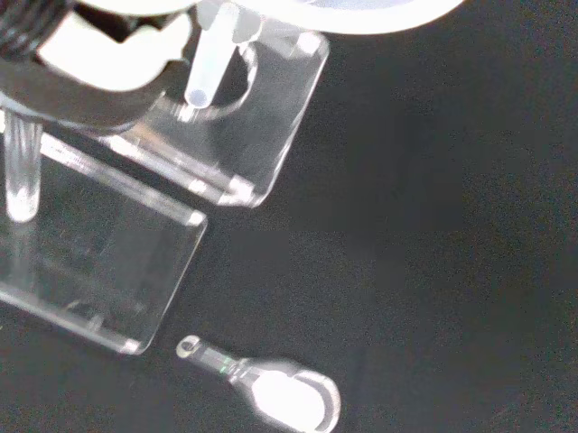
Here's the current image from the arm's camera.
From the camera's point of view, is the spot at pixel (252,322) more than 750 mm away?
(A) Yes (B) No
B

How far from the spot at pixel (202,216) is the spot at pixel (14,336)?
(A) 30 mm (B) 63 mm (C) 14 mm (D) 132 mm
D

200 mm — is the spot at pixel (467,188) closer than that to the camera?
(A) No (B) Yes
A

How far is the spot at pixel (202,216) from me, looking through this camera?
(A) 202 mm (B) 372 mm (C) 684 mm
B

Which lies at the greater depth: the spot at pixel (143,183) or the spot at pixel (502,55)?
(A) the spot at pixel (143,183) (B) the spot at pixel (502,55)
B

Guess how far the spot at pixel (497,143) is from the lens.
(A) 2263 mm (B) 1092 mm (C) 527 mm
C

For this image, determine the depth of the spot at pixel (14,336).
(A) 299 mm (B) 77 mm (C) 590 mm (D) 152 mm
A

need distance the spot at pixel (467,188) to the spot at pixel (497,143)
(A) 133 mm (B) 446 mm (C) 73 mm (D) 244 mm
C

